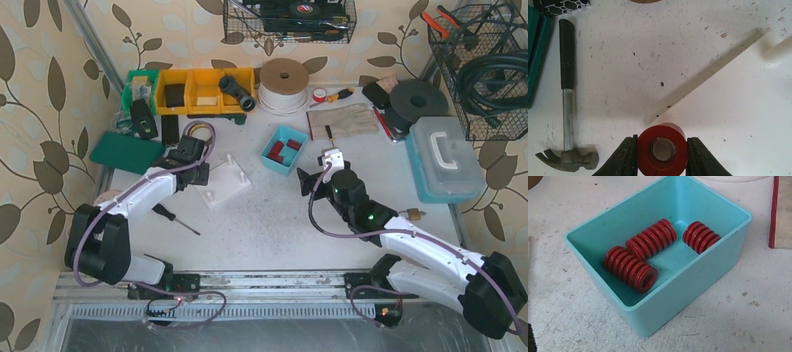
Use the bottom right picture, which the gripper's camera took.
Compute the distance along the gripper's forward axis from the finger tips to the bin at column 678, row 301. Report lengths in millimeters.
143 millimeters

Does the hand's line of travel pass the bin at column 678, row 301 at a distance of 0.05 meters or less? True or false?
false

